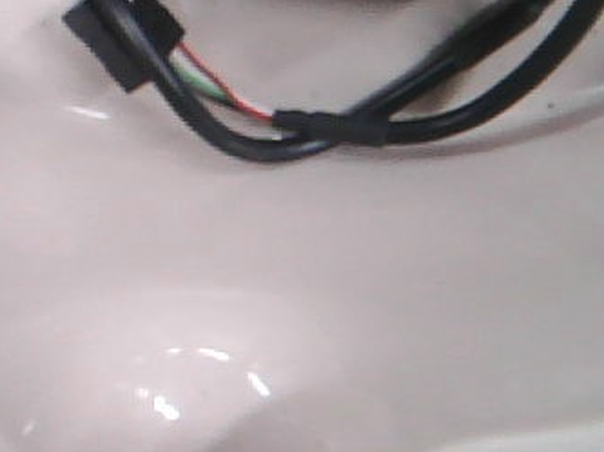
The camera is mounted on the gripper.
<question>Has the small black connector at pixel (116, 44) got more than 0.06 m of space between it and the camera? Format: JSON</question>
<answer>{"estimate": true}</answer>
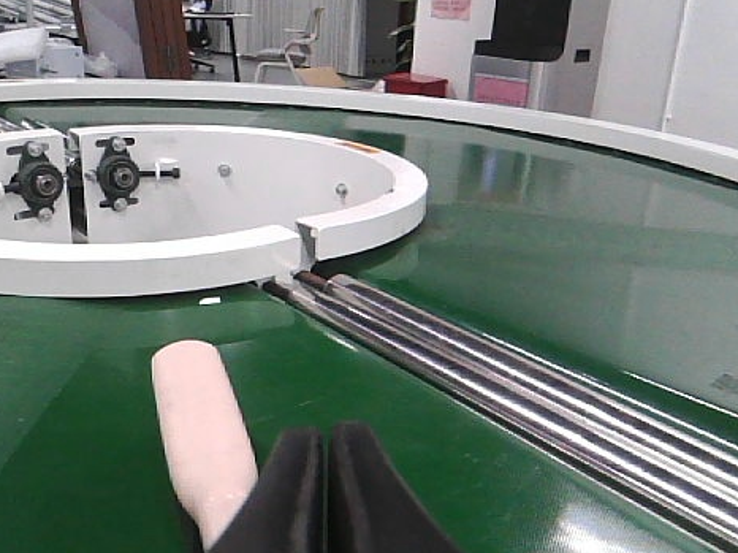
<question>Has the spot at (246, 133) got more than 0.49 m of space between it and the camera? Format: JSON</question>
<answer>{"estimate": true}</answer>
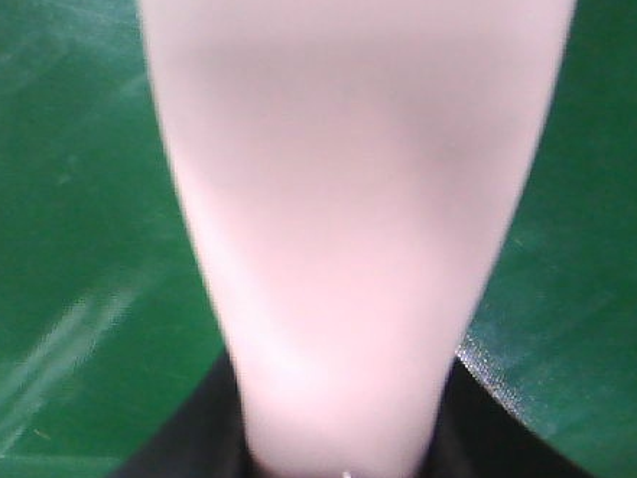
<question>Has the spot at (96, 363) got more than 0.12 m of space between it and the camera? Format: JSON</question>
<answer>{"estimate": true}</answer>
